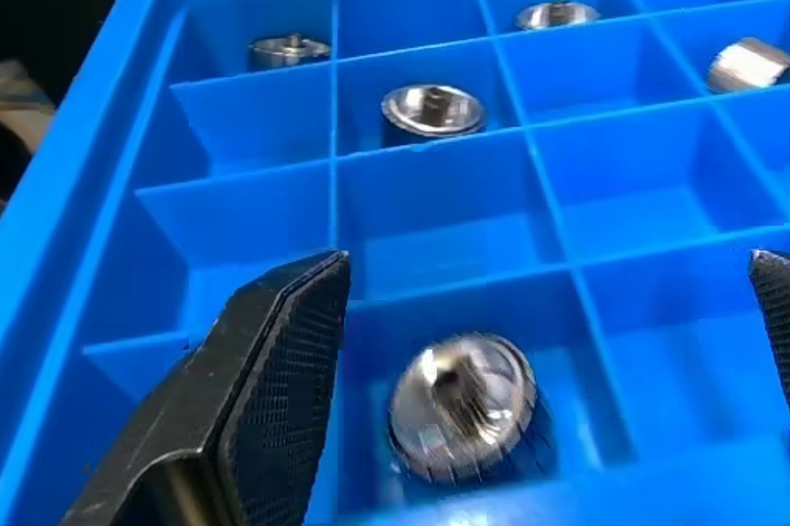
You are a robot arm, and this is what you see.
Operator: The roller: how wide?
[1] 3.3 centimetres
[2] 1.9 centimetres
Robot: 1
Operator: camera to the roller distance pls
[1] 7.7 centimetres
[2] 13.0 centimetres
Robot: 2
